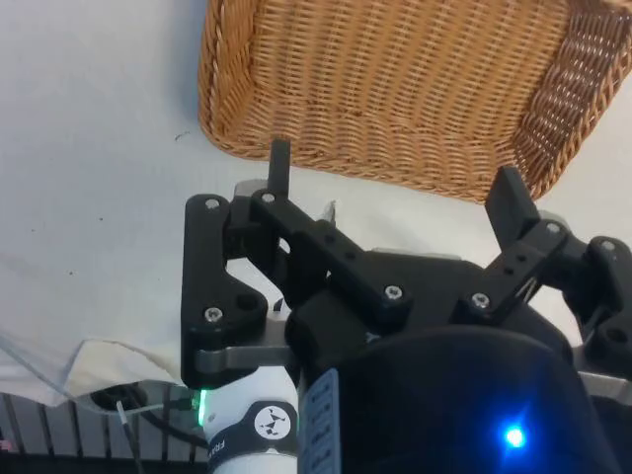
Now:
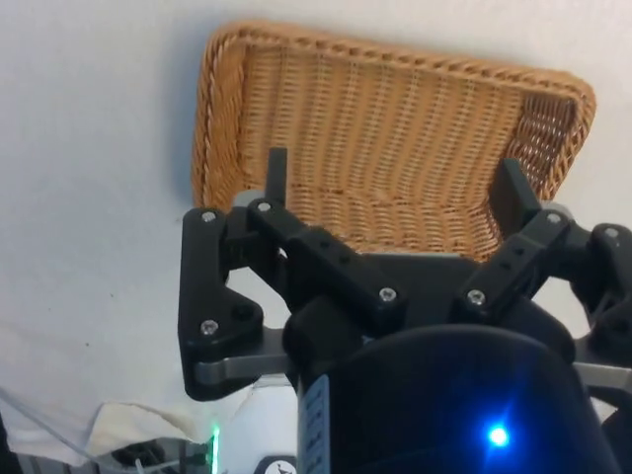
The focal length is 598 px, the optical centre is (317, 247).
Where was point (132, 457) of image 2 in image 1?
[112, 400]
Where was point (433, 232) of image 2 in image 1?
[456, 164]
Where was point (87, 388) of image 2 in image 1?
[69, 322]
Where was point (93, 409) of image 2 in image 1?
[74, 345]
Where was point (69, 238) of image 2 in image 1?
[57, 148]
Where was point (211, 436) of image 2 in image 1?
hidden
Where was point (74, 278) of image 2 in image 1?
[61, 196]
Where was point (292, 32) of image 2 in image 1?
out of view
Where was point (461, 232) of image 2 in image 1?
[486, 167]
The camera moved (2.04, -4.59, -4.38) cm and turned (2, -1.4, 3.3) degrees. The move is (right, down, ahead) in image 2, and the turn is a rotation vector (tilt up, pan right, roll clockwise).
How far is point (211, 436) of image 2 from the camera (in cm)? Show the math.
Same point in image 1: hidden, so can't triangulate
Depth ≈ 75.1 cm
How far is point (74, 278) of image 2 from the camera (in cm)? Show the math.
Same point in image 1: (61, 196)
Lens distortion: small
With the camera's turn undone = (61, 196) rotated by (-2, 1.4, -3.3) degrees = (77, 232)
Shift in y = 232 − 278 = -46 px
Pixels from centre = 232 − 247 = -15 px
Depth = (focal length × move down − pixels from centre × move ahead) ÷ shift = (598 × (-4.59) − (-15) × (-4.38)) ÷ (-46) = (-2744.82 − 65.7) ÷ (-46) = -2810.52 ÷ (-46) = 61.1 cm
